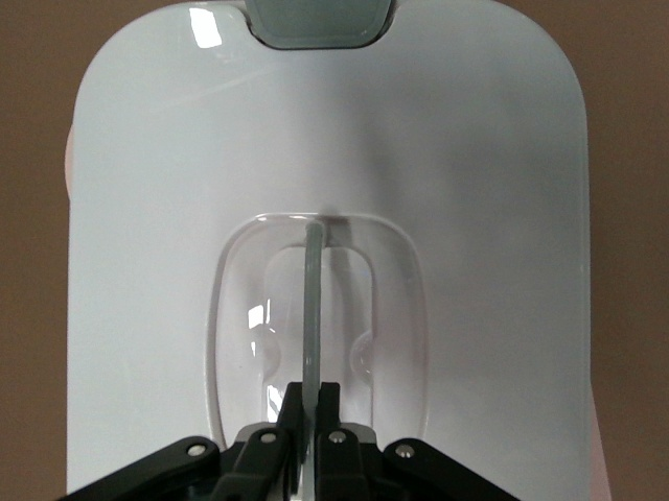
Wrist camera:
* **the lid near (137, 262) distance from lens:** 21.8 centimetres.
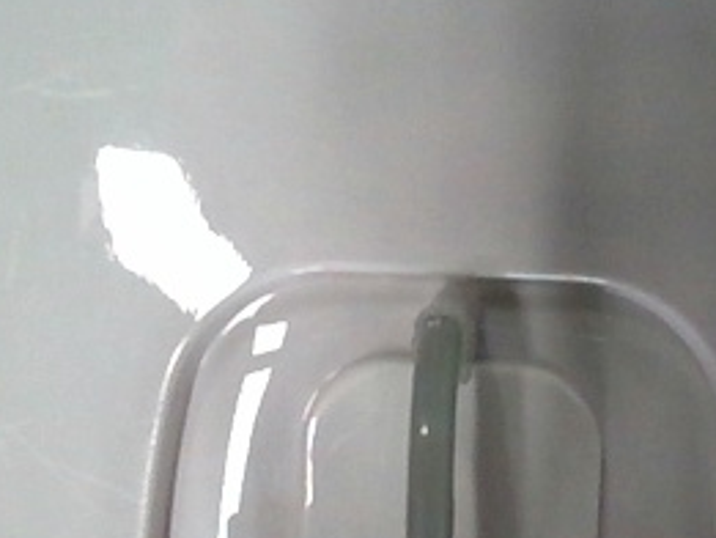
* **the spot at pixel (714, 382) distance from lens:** 19.6 centimetres.
